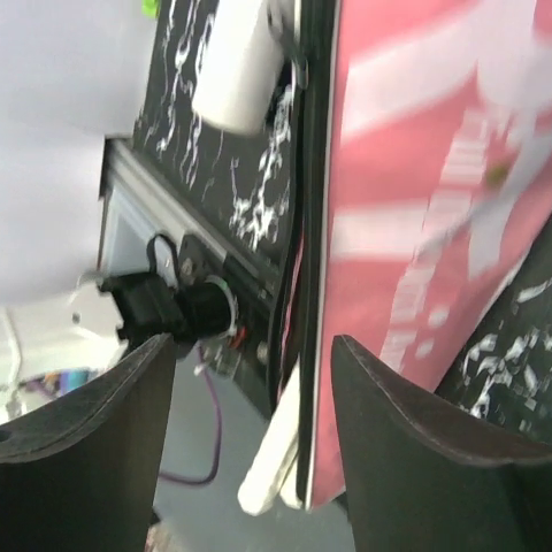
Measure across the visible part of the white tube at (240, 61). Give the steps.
True size ~ 6.2 cm
Edges: (204, 53), (279, 70)
Size in pixels = sqrt((279 - 204)**2 + (70 - 53)**2) = 77 px
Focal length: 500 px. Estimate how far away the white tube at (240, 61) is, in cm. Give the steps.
Depth = focal length * true size / size in pixels = 500 * 6.2 / 77 = 40.3 cm
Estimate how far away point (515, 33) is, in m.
0.166
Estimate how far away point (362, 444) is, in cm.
10.4
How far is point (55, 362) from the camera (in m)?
0.404
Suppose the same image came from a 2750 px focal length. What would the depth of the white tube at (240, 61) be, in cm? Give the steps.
Depth = focal length * true size / size in pixels = 2750 * 6.2 / 77 = 221.4 cm
